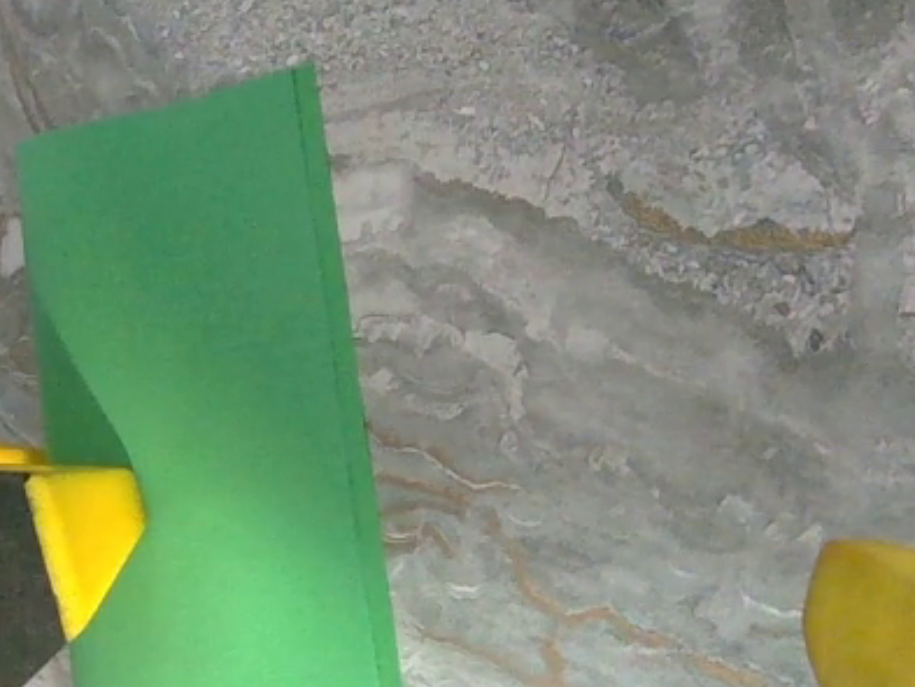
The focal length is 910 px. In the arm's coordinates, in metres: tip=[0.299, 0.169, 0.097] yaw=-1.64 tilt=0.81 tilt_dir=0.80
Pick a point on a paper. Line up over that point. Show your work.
Paper: at (236, 664)
Where the gripper would land: (665, 466)
Offset right in the image ≈ -0.097 m
Offset up in the image ≈ -0.054 m
Image right, in the arm's axes = (cos(yaw), sin(yaw)) = (cos(-1.64), sin(-1.64)) = (-0.069, -0.998)
Image up, in the arm's axes = (-sin(yaw), cos(yaw)) = (0.998, -0.069)
Move = offset right × image right + offset up × image up = -0.097 × (-0.069, -0.998) + (-0.054) × (0.998, -0.069) = (-0.047, 0.101) m
Goal = tip + move = (0.299, 0.169) + (-0.047, 0.101) = (0.252, 0.270) m
Distance to move = √((-0.047)² + 0.101²) = 0.111 m
Lined up before moving (within 0.02 m)? 0.111 ≥ 0.02, so no
